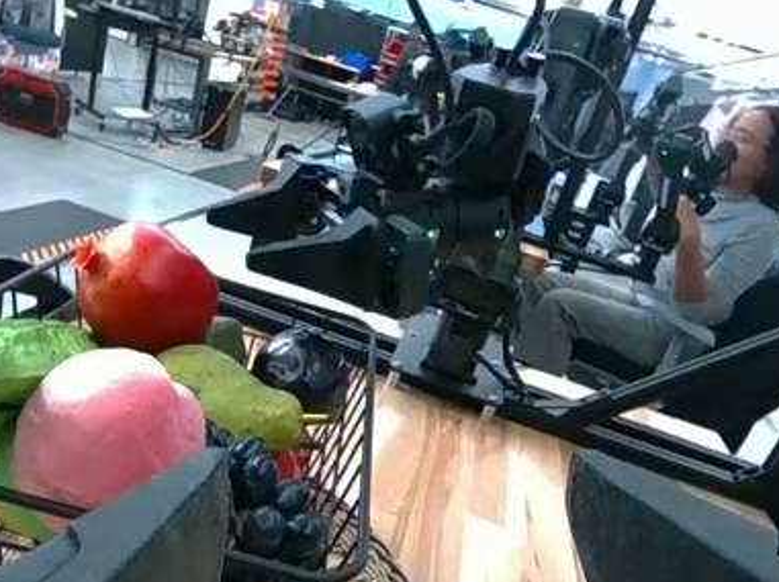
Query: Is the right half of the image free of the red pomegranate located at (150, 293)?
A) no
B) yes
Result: B
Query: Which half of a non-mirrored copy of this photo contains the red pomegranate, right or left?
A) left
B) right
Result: A
